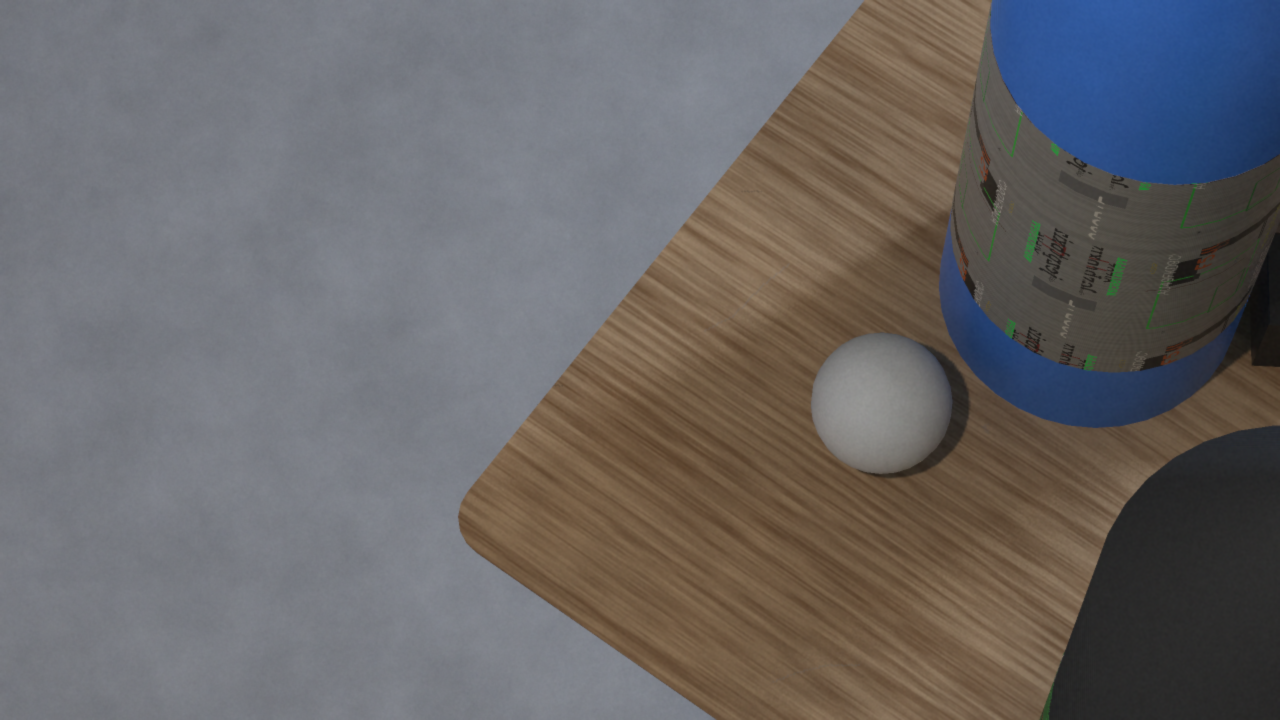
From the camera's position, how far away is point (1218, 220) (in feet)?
2.749

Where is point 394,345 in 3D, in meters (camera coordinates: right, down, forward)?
(-0.143, -0.008, 1.928)

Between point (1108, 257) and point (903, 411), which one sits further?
point (903, 411)

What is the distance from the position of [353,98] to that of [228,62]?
0.080 m

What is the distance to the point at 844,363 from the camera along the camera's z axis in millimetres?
926

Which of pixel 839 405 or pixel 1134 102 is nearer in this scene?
pixel 1134 102

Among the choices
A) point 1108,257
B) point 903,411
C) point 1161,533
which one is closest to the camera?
point 1161,533

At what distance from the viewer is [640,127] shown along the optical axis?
78.17 inches

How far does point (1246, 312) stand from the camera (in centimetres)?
97.1

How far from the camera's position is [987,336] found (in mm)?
936

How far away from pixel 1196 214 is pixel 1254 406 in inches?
5.63

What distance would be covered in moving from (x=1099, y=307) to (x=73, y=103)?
1.209m

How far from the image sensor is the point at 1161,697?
66.9cm

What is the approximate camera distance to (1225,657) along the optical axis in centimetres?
65.3

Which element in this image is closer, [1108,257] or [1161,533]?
[1161,533]

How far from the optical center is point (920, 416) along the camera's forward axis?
3.021 ft

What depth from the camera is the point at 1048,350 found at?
91.7 centimetres

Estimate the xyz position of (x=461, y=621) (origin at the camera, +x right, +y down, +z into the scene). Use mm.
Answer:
(-100, 146, 1859)

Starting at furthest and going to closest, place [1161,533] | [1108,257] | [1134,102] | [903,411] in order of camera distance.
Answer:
[903,411]
[1108,257]
[1134,102]
[1161,533]

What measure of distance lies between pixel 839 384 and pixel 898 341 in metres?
0.021

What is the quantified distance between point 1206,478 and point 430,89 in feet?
4.447

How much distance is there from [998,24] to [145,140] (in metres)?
1.226

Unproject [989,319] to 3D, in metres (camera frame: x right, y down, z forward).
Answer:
(0.098, -0.011, 0.927)
